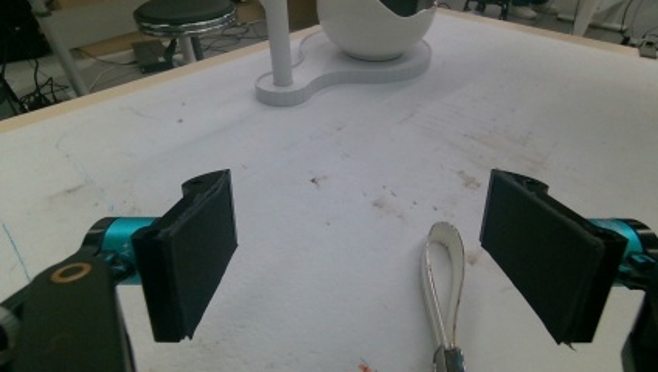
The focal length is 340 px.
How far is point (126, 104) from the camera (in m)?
0.343
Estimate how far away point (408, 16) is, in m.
0.342
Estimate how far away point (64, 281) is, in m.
0.061
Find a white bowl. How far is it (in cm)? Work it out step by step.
Pixel: (373, 34)
Endpoints: (323, 30), (427, 30)
Size in the image = 427 − 323 = 104 px
Real size ≈ 11.5 cm
Depth = focal length × real size ÷ size in the image = 340 × 11.5 ÷ 104 = 37.6 cm
